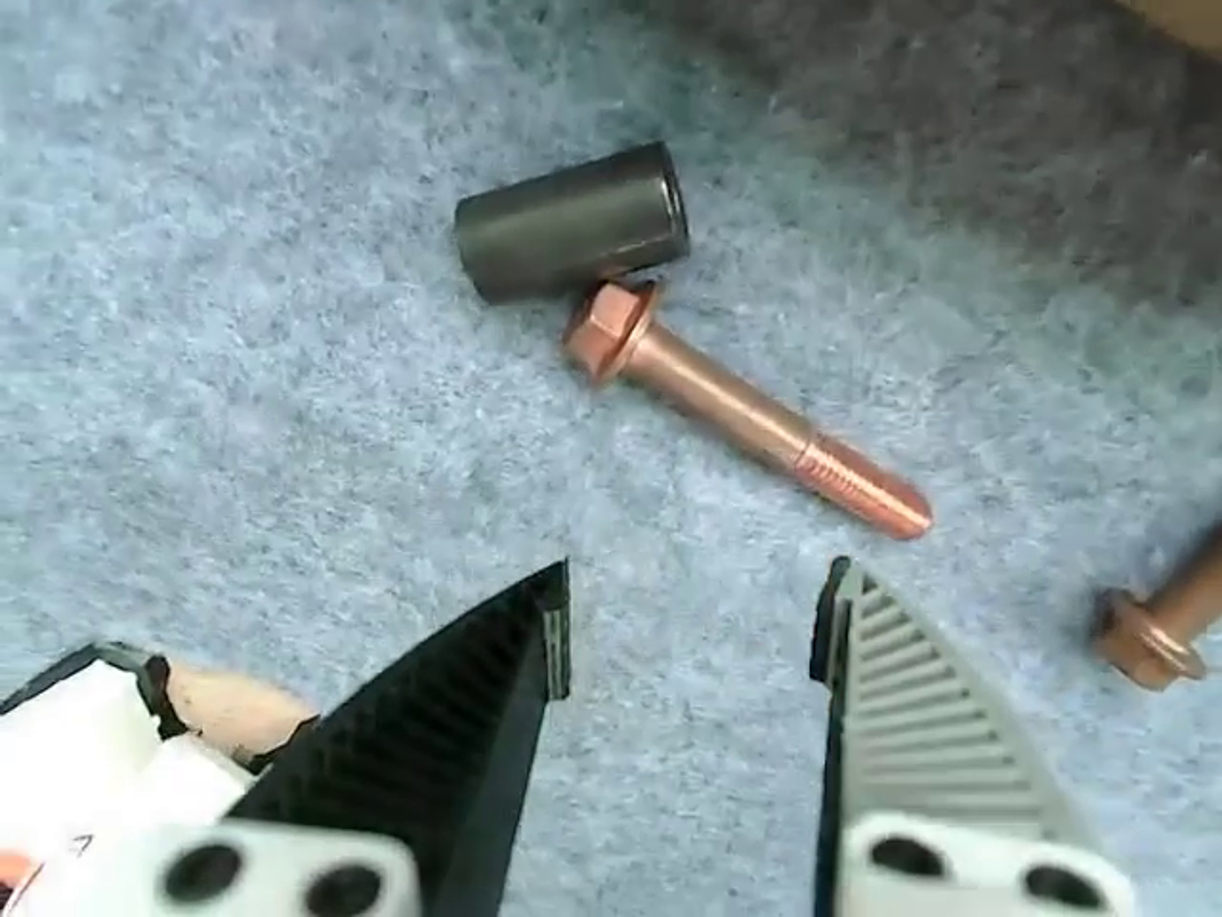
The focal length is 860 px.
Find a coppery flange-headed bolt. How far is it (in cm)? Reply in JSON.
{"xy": [736, 402], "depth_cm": 14.8}
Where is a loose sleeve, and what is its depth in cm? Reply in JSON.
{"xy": [573, 218], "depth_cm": 13.2}
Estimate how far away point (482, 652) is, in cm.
10.9
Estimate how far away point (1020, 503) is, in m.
0.155
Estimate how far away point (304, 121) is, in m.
0.136
